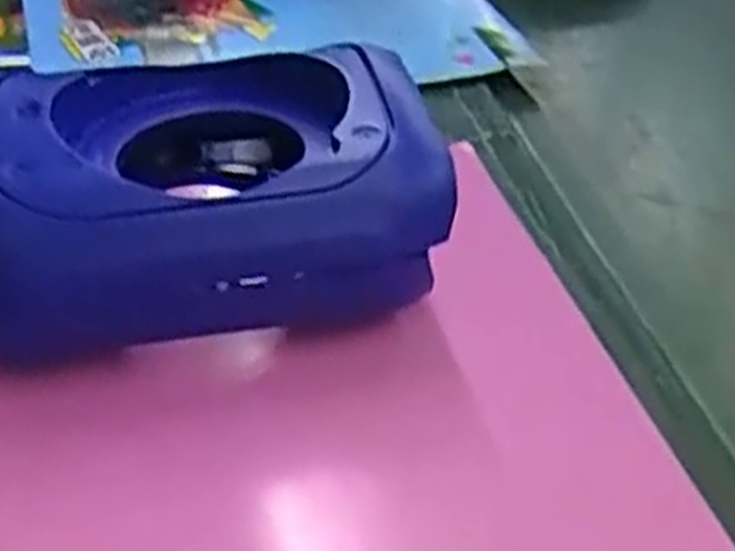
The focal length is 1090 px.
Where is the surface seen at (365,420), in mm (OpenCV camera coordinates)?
(0, 76, 577)

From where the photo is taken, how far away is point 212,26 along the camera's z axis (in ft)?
3.13

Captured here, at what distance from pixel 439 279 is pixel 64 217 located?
195 millimetres

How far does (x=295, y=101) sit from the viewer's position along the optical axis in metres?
0.62

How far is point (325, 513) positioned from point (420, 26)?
55.4 cm

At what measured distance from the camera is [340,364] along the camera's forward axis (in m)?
0.58

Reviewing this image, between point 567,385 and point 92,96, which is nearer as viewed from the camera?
point 567,385

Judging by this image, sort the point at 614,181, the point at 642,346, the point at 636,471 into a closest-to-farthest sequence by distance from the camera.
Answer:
the point at 636,471, the point at 642,346, the point at 614,181

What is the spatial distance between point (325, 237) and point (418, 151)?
6.8 centimetres

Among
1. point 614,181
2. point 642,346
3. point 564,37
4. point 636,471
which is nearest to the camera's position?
point 636,471

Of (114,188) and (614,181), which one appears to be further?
(614,181)

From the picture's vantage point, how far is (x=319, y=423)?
1.913ft

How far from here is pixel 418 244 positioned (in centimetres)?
55.2

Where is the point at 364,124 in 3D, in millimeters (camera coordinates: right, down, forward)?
(-1, -77, 559)

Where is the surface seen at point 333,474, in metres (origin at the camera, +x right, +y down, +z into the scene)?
(-0.017, 0.106, 0.586)

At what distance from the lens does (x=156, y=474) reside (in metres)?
0.62

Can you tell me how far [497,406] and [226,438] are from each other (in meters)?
0.15

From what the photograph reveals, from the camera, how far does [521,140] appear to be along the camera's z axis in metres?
0.79

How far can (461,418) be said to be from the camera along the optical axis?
0.56m

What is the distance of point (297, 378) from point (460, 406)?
0.286ft

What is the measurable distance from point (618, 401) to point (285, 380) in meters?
0.17

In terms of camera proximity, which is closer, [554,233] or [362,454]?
[362,454]

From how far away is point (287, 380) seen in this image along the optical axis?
0.58m
